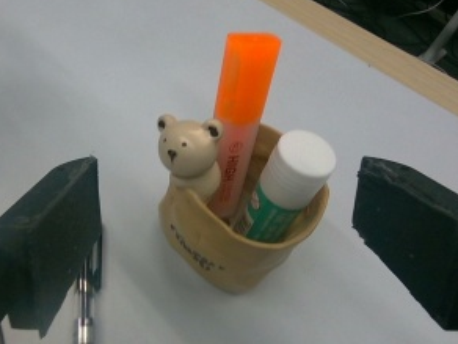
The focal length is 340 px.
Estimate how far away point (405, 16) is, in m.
1.57
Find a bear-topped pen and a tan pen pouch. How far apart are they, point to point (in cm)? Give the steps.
Bear-topped pen: at (189, 151), depth ~ 14.3 cm
Tan pen pouch: at (240, 245), depth ~ 15.1 cm
Offset across the image ~ 4.7 cm
Depth offset = 15.1 - 14.3 = 0.8 cm
Total distance = sqrt(offset across the image**2 + depth offset**2) = sqrt(4.7**2 + 0.8**2) = 4.8 cm
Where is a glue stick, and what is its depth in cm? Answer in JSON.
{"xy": [287, 181], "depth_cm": 14.0}
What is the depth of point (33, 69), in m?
0.31
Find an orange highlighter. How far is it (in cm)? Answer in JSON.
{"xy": [243, 117], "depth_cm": 16.2}
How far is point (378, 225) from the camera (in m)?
0.09
